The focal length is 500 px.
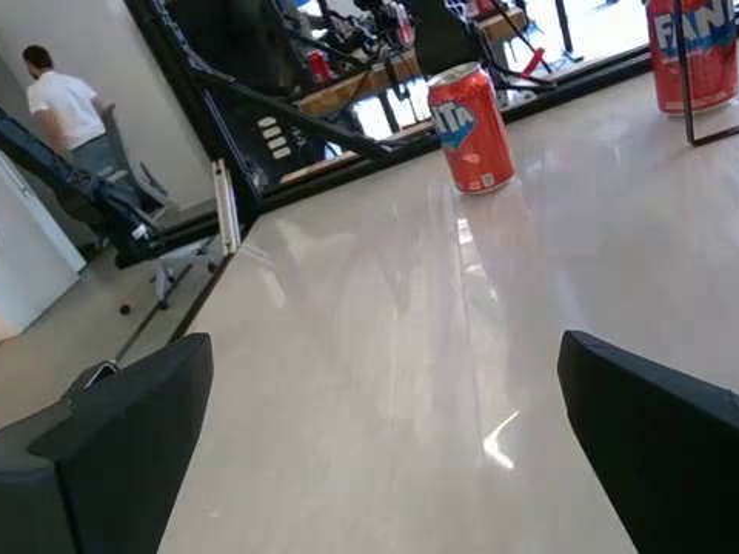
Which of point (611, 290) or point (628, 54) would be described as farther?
point (628, 54)

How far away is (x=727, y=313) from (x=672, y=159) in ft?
0.738

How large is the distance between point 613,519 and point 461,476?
7.7cm

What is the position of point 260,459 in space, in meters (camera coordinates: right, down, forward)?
(-0.076, 0.128, 0.347)

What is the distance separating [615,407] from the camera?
0.291 ft

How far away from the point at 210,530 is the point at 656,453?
0.305m

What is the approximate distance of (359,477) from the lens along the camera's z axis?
0.301 meters

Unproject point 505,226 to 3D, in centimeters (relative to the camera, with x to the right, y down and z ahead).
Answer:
(12.9, -4.8, 48.3)

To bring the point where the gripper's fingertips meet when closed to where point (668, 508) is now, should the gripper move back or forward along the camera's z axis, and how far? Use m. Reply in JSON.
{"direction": "back", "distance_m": 0.032}

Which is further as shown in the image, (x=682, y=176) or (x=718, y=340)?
(x=682, y=176)

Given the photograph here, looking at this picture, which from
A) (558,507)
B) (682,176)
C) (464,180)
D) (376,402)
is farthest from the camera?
(464,180)

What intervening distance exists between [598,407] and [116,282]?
3.789m

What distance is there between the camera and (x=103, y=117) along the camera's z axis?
3246mm

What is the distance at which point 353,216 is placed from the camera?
2.170 ft

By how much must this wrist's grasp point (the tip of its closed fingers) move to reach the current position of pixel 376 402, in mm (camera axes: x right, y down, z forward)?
(-1, 69, 240)

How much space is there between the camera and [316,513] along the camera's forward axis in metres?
0.292

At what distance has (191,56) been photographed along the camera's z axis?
2.361 ft

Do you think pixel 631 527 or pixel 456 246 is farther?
pixel 456 246

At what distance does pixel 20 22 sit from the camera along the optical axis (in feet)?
11.057

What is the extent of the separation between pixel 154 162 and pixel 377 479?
13.540ft

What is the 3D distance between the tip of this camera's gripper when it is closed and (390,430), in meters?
0.229

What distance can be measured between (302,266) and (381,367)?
240mm

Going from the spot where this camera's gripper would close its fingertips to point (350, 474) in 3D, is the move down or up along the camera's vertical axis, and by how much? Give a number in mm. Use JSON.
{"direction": "down", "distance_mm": 103}

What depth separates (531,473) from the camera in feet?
0.856

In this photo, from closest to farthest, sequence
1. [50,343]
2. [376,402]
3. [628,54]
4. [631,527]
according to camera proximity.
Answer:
1. [631,527]
2. [376,402]
3. [628,54]
4. [50,343]

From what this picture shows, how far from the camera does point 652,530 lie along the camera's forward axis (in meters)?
0.081

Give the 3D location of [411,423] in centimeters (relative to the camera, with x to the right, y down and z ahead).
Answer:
(2.7, 9.4, 32.1)
